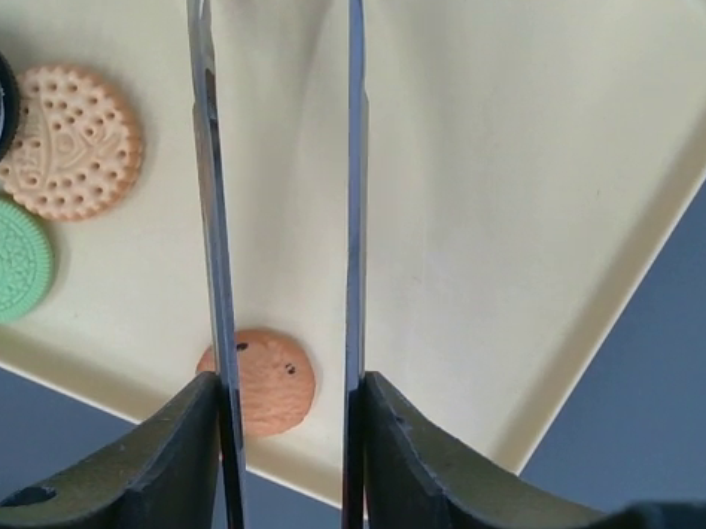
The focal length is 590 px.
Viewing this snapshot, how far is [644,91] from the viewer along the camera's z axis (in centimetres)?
21.0

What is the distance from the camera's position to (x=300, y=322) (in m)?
0.210

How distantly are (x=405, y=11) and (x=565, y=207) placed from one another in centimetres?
8.7

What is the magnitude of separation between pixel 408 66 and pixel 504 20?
3.4 centimetres

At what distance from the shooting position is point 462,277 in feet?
0.705

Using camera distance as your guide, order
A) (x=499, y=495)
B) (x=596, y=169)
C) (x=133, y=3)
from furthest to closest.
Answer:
1. (x=596, y=169)
2. (x=133, y=3)
3. (x=499, y=495)

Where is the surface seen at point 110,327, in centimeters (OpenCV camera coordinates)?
(-8.7, 2.2, 20.3)

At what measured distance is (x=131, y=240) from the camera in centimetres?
19.7

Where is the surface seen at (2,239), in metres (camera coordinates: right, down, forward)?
(-0.116, -0.009, 0.185)

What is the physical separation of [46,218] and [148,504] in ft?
0.482

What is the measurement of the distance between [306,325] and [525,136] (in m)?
0.100

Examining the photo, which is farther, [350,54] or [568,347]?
[568,347]

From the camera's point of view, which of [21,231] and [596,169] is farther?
[596,169]

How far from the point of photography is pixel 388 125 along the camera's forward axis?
201 millimetres

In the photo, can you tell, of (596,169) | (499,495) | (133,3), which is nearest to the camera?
(499,495)

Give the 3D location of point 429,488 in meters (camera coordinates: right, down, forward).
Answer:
(0.010, 0.030, 0.078)

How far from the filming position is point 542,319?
22.2 centimetres

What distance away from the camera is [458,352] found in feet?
0.723

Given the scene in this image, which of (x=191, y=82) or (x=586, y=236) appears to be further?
(x=586, y=236)

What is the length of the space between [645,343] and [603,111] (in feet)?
0.293

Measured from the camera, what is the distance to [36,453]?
0.209 meters

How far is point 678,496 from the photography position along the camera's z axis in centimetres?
24.7

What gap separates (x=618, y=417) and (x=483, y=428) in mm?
55
